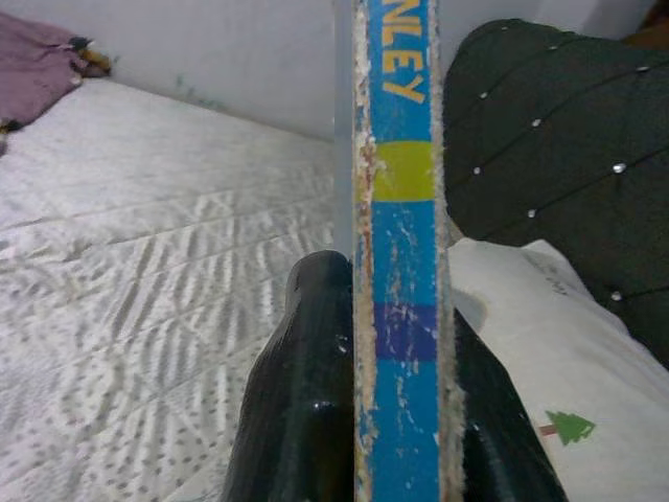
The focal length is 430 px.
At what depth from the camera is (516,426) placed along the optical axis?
63 millimetres

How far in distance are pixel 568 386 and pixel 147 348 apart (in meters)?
0.545

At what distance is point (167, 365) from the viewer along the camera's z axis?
542mm

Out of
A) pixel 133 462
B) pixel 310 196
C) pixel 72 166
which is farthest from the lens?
pixel 310 196

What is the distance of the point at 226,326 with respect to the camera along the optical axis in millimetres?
630

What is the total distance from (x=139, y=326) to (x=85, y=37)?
111.7cm

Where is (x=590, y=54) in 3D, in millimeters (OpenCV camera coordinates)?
(563, -432, 947)

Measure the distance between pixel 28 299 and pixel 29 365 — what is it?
0.112 m

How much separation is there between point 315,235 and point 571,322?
20.56 inches

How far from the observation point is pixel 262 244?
84.4 cm

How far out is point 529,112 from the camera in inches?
41.48

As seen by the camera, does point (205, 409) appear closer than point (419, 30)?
No

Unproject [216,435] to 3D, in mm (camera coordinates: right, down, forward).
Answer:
(-138, 214, 486)

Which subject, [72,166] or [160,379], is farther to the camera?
[72,166]

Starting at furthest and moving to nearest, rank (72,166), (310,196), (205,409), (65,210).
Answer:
(310,196)
(72,166)
(65,210)
(205,409)

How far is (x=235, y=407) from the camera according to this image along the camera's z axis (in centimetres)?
52.3

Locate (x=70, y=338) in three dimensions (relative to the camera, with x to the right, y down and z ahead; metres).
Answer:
(-0.333, 0.112, 0.529)

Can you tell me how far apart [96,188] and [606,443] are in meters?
0.906

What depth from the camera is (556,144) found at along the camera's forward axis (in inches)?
37.54

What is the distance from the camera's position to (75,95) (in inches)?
44.74

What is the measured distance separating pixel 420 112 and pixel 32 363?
579 millimetres

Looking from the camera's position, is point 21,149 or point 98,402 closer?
point 98,402

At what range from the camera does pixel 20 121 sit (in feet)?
2.976
